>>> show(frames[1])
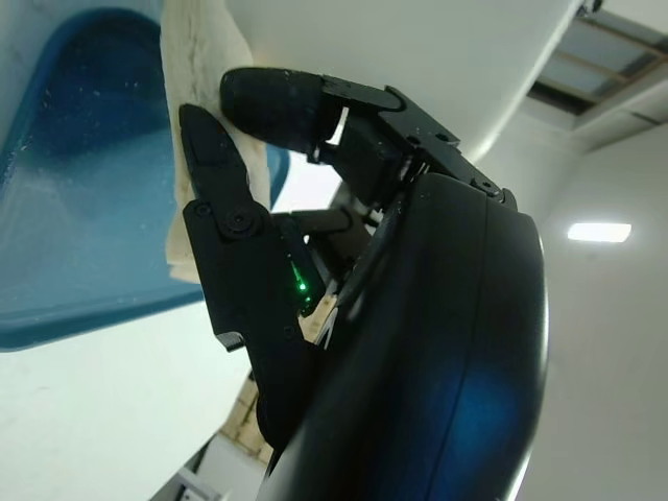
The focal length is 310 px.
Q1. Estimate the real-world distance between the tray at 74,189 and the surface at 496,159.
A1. 4.932 m

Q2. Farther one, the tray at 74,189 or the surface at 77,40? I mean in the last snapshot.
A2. The tray at 74,189

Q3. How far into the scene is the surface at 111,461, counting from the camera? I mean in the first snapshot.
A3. 0.332 m

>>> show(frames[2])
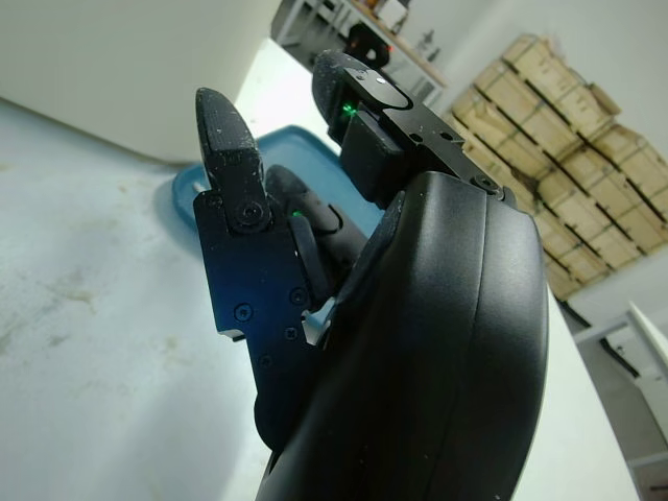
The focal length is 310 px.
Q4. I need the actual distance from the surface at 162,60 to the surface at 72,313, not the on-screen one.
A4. 0.137 m

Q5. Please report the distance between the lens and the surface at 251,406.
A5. 0.164 m

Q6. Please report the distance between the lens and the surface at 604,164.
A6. 2.494 m

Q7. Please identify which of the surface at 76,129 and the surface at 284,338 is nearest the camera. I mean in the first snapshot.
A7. The surface at 284,338

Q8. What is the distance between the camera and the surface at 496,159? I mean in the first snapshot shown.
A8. 4.262 m

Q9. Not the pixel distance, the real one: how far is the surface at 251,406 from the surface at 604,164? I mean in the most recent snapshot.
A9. 3.362 m

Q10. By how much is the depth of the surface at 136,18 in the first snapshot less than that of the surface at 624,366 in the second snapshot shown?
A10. 2.719 m

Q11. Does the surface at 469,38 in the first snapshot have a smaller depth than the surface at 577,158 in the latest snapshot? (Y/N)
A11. Y

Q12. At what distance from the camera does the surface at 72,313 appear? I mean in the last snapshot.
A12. 0.139 m

